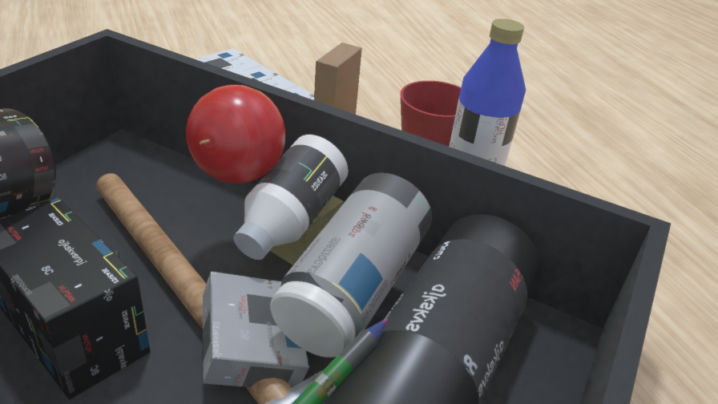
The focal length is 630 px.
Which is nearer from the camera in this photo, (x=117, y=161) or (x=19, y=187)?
(x=19, y=187)

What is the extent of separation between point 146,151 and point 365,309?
15.58 inches

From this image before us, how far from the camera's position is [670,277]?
0.63 meters

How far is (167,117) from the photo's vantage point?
701 millimetres

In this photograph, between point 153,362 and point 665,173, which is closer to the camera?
point 153,362

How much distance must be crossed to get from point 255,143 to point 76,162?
0.30 m

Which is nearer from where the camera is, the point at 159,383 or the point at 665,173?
the point at 159,383

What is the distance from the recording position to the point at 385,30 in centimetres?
108.4

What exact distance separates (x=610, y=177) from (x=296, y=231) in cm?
43.8

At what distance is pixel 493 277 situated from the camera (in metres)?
0.47

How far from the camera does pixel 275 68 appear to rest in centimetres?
92.9

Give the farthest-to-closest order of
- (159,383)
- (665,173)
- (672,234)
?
1. (665,173)
2. (672,234)
3. (159,383)

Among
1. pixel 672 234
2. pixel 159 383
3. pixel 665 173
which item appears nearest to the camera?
pixel 159 383

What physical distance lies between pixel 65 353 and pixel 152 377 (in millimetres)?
70

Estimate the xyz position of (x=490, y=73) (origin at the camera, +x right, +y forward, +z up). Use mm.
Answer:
(124, 595, 122)

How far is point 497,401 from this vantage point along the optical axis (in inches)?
19.12

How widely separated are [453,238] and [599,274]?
0.429 ft

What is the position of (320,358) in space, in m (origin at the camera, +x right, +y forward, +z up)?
(-0.031, 0.504, -0.125)

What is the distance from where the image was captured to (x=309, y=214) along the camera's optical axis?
527mm

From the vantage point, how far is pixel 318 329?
1.437 feet

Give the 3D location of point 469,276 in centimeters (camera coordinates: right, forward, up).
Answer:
(8.2, 46.7, -5.6)

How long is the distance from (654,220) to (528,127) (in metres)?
0.38

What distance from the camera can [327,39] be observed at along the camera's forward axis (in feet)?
3.38
